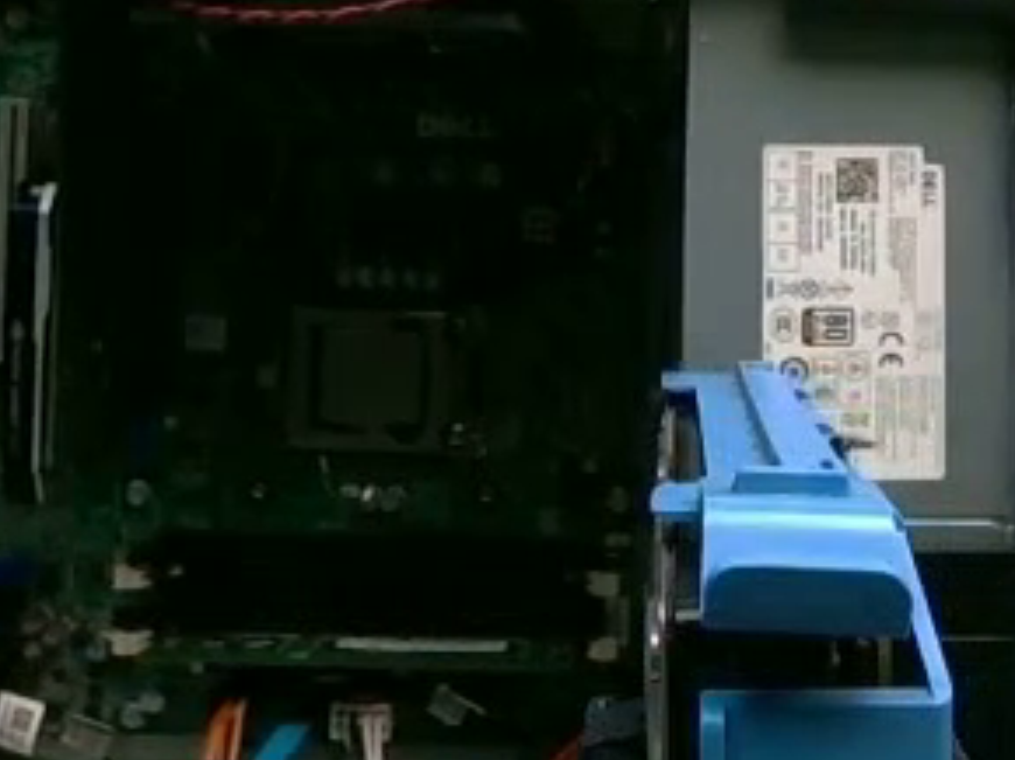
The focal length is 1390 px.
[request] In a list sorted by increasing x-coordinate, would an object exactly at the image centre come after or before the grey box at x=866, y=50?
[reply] Before
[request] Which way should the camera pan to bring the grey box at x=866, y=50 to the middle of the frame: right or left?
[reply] Right
